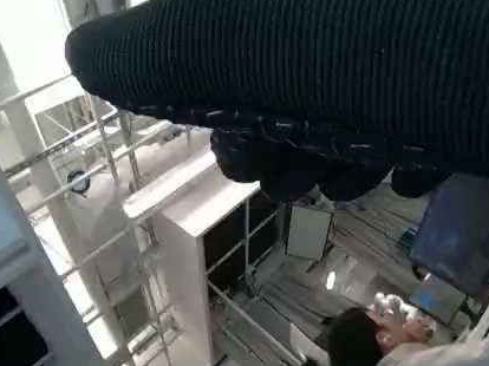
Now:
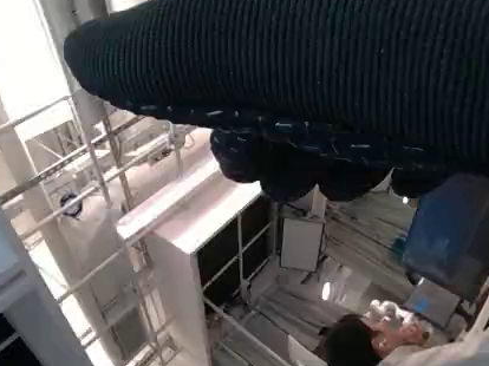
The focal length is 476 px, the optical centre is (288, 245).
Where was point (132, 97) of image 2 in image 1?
on the gripper
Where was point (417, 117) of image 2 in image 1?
on the gripper
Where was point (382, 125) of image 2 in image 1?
on the gripper
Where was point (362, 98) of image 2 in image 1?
on the gripper
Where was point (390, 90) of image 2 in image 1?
on the gripper
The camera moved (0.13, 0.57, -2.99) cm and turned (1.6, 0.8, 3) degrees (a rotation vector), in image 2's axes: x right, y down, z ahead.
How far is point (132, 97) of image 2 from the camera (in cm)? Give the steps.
Match in image 1: it moves with the camera, so can't triangulate
Estimated depth ≈ 8.7 cm
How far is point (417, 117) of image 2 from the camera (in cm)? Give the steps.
Match in image 1: it moves with the camera, so can't triangulate
Estimated depth ≈ 6.6 cm
